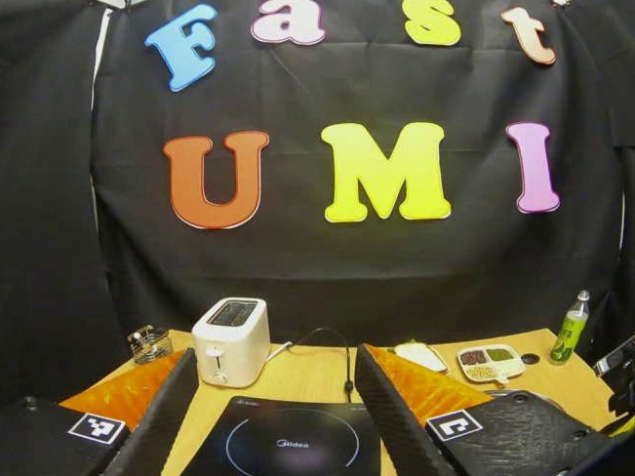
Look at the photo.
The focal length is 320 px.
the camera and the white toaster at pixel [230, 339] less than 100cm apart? yes
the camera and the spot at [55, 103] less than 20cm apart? no
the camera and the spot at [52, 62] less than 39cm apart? no
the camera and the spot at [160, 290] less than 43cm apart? no
